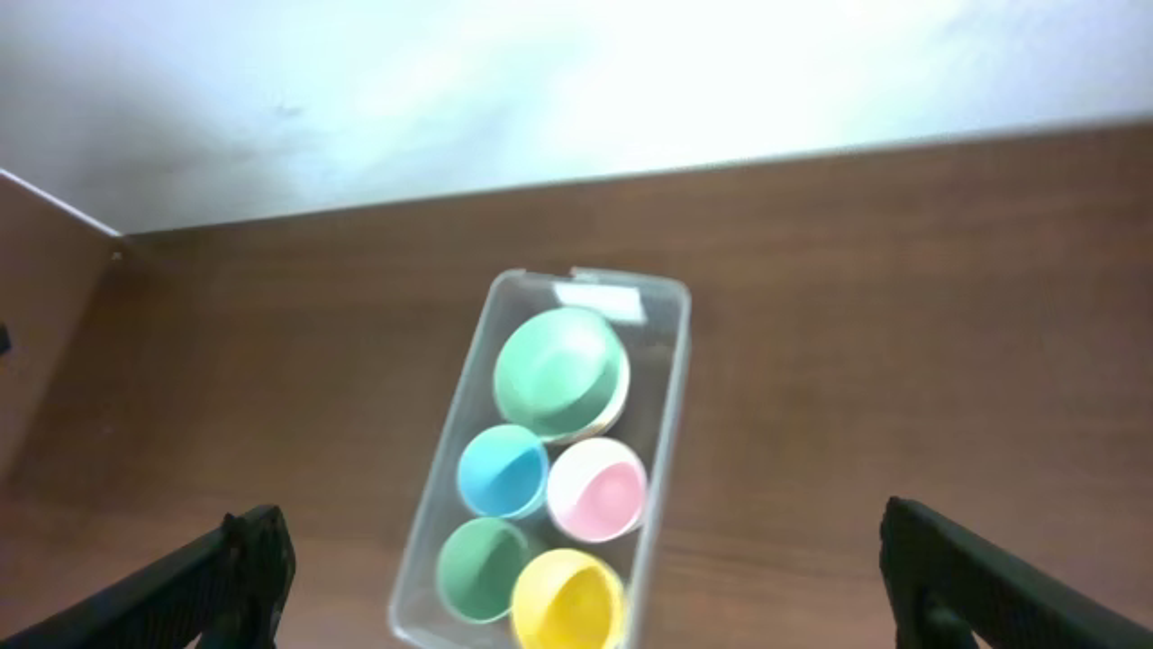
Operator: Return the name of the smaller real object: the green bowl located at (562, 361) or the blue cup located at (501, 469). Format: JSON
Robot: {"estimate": "blue cup"}
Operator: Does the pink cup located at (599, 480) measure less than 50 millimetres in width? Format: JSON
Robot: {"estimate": false}
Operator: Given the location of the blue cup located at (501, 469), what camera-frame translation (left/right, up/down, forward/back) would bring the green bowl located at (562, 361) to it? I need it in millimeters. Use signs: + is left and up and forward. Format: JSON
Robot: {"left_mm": 51, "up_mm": -87, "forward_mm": -64}
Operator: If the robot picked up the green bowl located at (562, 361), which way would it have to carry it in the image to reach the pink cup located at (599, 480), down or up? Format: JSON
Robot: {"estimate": "down"}
